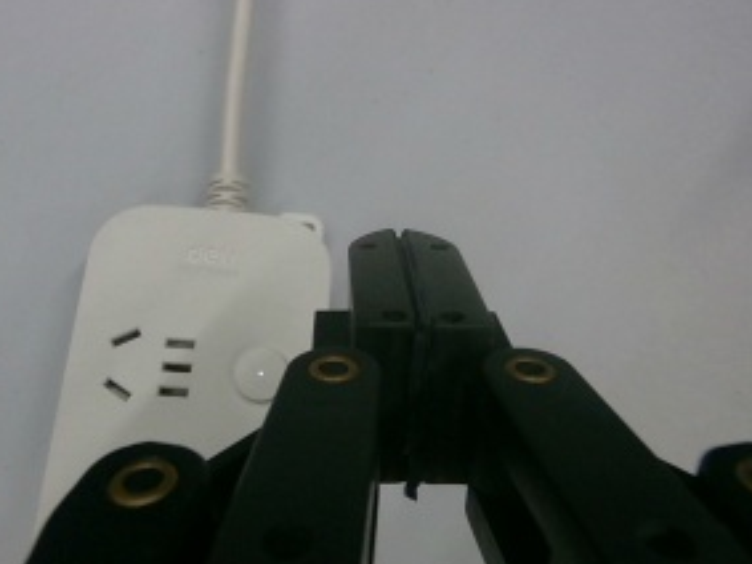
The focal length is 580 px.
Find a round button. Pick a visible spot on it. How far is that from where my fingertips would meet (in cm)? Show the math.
Where the fingertips would meet: pixel (410, 316), depth ≈ 11.2 cm
Round button: pixel (253, 373), depth ≈ 15.6 cm
Ahead = object depth - fingertip depth = 15.6 - 11.2 = 4.4 cm
Right of the fingertips ≈ -3.8 cm
Down from the fingertips ≈ 1.6 cm
Straight-line distance = sqrt(ahead^2 + right^2 + down^2) = sqrt(4.4^2 + (-3.8)^2 + 1.6^2) = 6.0 cm
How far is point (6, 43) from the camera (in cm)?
21.3
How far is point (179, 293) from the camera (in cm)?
16.0
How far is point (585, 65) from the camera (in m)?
0.238
